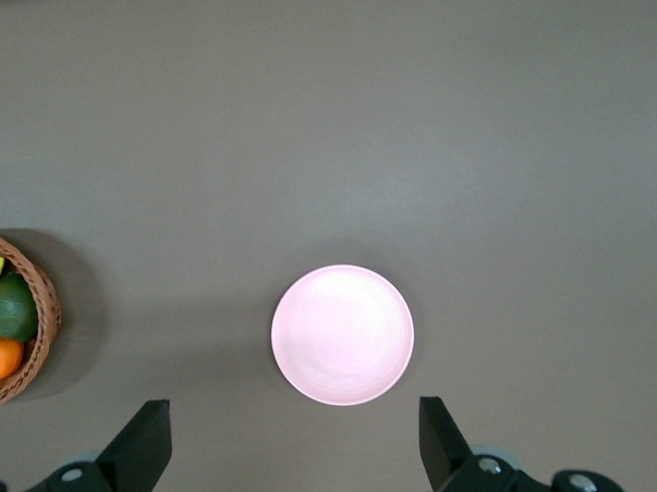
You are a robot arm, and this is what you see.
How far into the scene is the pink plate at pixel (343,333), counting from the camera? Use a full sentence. The camera sees the pink plate at pixel (343,333) at a depth of 59.9 cm.
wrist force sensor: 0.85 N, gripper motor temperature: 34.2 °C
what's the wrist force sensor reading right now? the wrist force sensor reads 0.85 N.
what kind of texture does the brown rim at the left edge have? woven, braided wicker
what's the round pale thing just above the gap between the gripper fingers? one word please plate
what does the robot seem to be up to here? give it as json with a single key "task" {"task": "probably moving fruit from the basket to the plate"}
